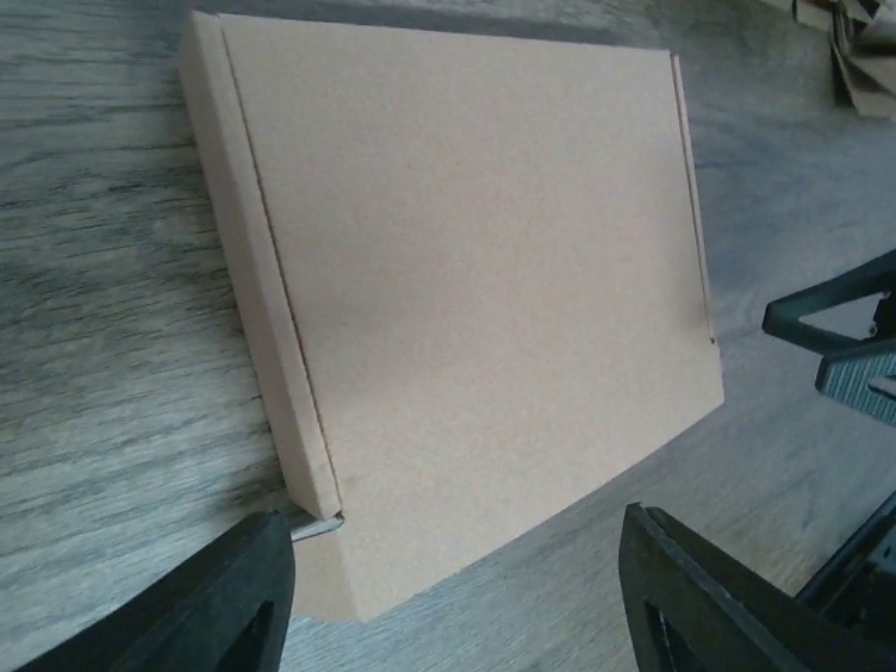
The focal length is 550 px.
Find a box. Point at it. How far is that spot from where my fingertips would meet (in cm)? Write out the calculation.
Where the fingertips would meet: pixel (457, 540), depth ≈ 9.5 cm
Box: pixel (458, 216), depth ≈ 17.1 cm
Forward = object depth - fingertip depth = 17.1 - 9.5 = 7.6 cm
Right of the fingertips ≈ 0.1 cm
Down from the fingertips ≈ -7.3 cm
Straight-line distance = √(forward² + right² + down²) = √(7.6² + 0.1² + (-7.3)²) = 10.5 cm
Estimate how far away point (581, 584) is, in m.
0.25
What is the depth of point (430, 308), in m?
0.17
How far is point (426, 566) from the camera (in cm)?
16.3
